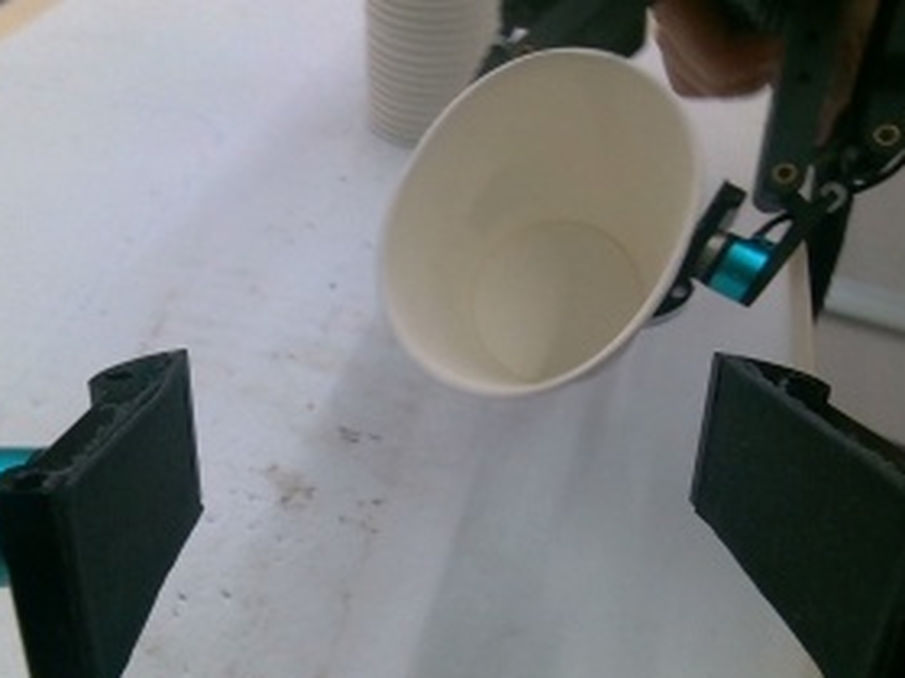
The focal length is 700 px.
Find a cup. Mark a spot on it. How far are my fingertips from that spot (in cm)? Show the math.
Where the fingertips would meet: at (444, 433), depth ≈ 11.4 cm
Cup: at (541, 217), depth ≈ 21.0 cm
Forward = object depth − fingertip depth = 21.0 − 11.4 = 9.6 cm
Right of the fingertips ≈ 3.7 cm
Down from the fingertips ≈ -5.8 cm
Distance = √(forward² + right² + down²) = √(9.6² + 3.7² + (-5.8)²) = 11.8 cm
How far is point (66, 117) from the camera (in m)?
0.414
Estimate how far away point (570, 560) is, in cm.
23.6
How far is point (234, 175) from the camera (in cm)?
37.7
